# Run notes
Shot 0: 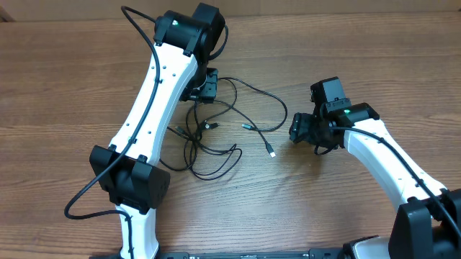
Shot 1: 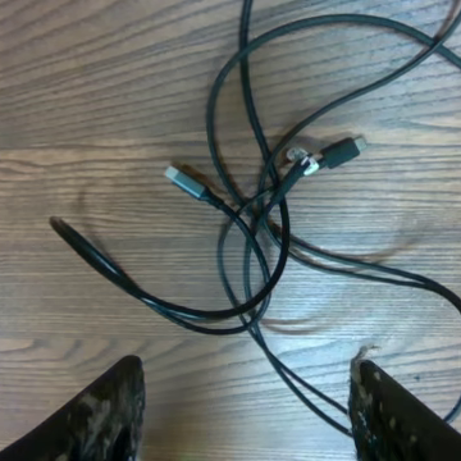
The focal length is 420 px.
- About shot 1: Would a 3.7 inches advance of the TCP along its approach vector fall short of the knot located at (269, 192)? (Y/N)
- Y.
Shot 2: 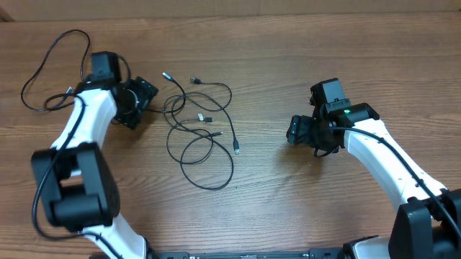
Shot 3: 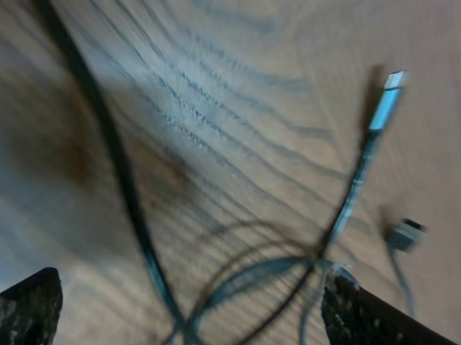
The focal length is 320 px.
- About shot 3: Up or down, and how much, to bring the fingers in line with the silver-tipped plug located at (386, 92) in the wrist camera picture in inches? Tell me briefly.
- 1.5 inches up relative to the gripper axis.
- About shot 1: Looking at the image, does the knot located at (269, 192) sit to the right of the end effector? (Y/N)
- Y.
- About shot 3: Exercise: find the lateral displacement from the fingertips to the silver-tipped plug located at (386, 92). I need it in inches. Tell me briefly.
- That's 4.1 inches right.
